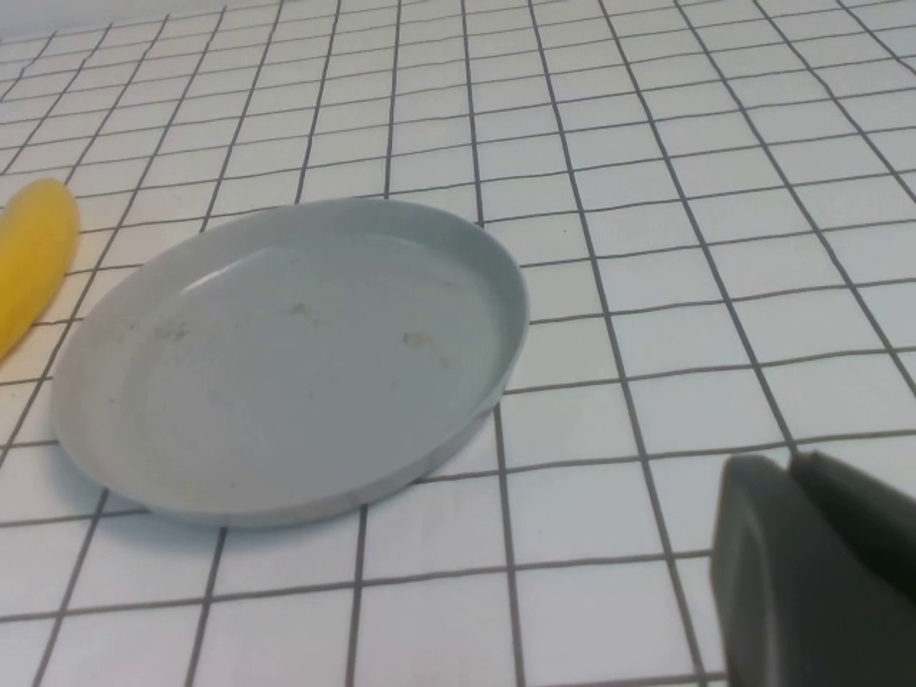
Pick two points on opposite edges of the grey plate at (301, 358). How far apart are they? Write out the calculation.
Physical size: about 18.6 cm
Edge pixels: (66, 447), (521, 282)
Size in pixels = sqrt((521 - 66)^2 + (447 - 282)^2) = 484 px
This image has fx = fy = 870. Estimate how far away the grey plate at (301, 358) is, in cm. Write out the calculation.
Depth = focal length * physical size / size in pixels = 870 * 18.6 / 484 = 33.4 cm
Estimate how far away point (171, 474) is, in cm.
32.3
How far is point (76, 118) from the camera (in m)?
0.583
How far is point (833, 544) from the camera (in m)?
0.088
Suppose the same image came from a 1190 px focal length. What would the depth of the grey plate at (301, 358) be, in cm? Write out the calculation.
Depth = focal length * physical size / size in pixels = 1190 * 18.6 / 484 = 45.7 cm
